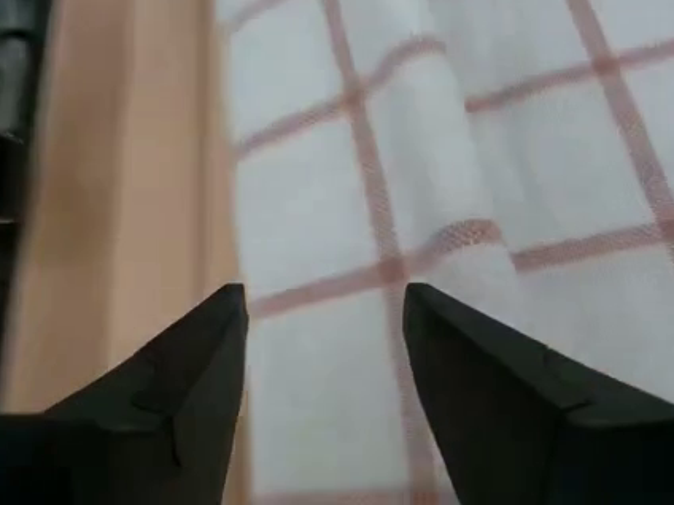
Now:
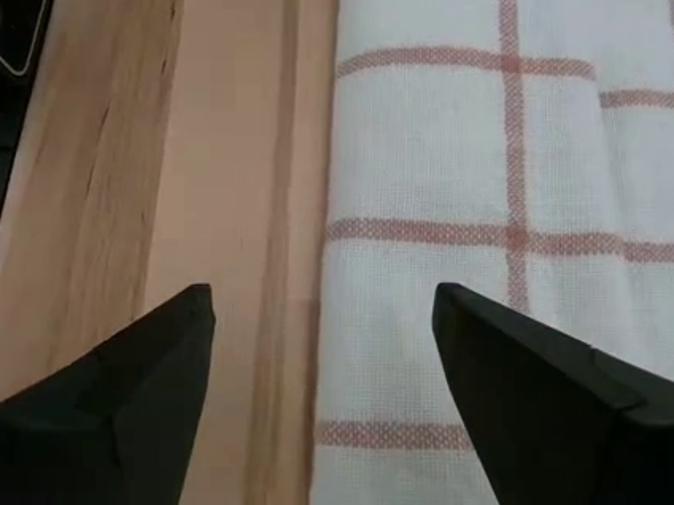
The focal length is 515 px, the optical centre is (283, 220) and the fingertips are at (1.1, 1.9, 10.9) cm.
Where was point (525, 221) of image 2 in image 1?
[397, 248]
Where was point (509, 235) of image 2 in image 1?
[383, 271]
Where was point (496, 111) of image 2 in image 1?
[352, 158]
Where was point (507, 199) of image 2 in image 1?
[374, 234]
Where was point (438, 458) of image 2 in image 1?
out of view
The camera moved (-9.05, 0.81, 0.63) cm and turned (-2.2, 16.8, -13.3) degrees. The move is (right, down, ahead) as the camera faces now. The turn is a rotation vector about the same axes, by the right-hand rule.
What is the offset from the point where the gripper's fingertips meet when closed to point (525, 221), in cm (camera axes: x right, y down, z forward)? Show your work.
Same point in image 1: (397, 248)
Lens distortion: small
Without the rotation = (397, 248) rotated by (2.2, -16.8, 13.3) degrees = (238, 235)
Shift in x = 238 - 525 = -287 px
Pixels from centre = 238 - 283 = -45 px
Depth = (focal length * move right - pixels from centre * move ahead) / shift = (515 * (-9.05) - (-45) * 0.63) / (-287) = (-4660.75 - (-28.35)) / (-287) = -4632.4 / (-287) = 16.1 cm
Right of the camera = (x - centre x) * depth / focal length = (525 - 283) * 16.1 / 515 = 7.6 cm
Down from the camera = (y - centre y) * depth / focal length = (221 - 220) * 16.1 / 515 = 0.0 cm
Offset = (right, down, depth) - fingertips = (7.6, 0.0, 16.1) - (1.1, 1.9, 10.9) = (6.5, -1.9, 5.2) cm
If I closed now, would that point be between the fingertips? no
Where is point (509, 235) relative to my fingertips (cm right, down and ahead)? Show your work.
Same point in image 1: (383, 271)
Lens distortion: small
Without the rotation = (383, 271) rotated by (2.2, -16.8, 13.3) degrees = (220, 255)
Shift in x = 220 - 509 = -289 px
Pixels from centre = 220 - 283 = -63 px
Depth = (focal length * move right - pixels from centre * move ahead) / shift = (515 * (-9.05) - (-63) * 0.63) / (-289) = (-4660.75 - (-39.69)) / (-289) = -4621.06 / (-289) = 16.0 cm
Right of the camera = (x - centre x) * depth / focal length = (509 - 283) * 16.0 / 515 = 7.0 cm
Down from the camera = (y - centre y) * depth / focal length = (235 - 220) * 16.0 / 515 = 0.5 cm
Offset = (right, down, depth) - fingertips = (7.0, 0.5, 16.0) - (1.1, 1.9, 10.9) = (5.9, -1.4, 5.1) cm
If I closed now, would that point be between the fingertips? no
